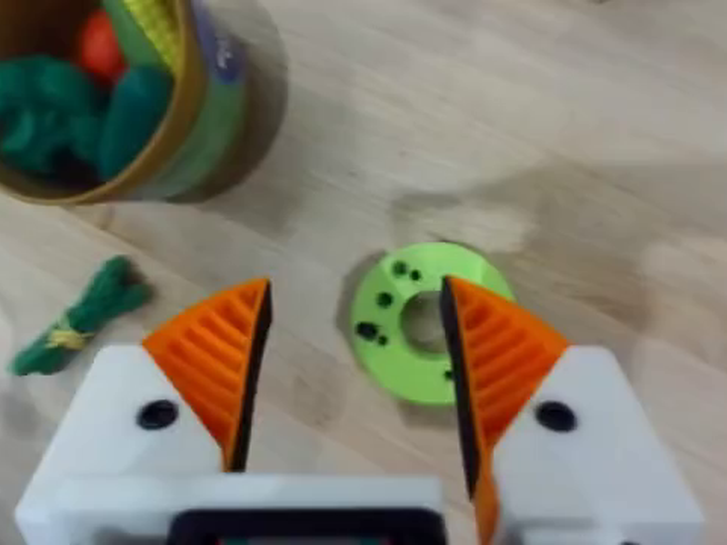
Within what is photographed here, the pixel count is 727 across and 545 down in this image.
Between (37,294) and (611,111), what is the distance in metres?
0.377

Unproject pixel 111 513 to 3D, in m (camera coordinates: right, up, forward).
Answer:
(-0.043, -0.041, 0.093)

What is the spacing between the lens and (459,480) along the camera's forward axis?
32.0 centimetres

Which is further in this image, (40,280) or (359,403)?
(40,280)

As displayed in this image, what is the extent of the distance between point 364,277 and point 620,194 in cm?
14.3

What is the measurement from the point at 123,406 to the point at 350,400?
221 mm

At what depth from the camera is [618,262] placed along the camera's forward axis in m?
0.295

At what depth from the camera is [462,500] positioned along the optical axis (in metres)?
0.320

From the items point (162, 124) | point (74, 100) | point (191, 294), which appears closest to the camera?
point (162, 124)

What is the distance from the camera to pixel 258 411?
1.129ft

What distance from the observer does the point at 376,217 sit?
12.62 inches

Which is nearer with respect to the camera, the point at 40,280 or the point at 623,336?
the point at 623,336

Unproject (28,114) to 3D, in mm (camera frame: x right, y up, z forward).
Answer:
(-167, 79, 269)

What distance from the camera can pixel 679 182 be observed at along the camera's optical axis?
0.940 ft

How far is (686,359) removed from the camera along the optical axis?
0.291m

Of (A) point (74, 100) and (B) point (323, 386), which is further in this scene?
(B) point (323, 386)

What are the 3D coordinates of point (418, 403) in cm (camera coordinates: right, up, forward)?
(3.2, -7.6, 32.2)

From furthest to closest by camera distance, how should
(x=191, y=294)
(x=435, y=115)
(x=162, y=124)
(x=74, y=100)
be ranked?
(x=191, y=294), (x=435, y=115), (x=74, y=100), (x=162, y=124)

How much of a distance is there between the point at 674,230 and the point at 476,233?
0.323 ft

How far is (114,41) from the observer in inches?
11.12

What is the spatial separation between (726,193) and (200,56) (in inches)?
10.35

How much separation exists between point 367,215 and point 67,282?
8.35 inches

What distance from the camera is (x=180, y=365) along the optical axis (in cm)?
13.8
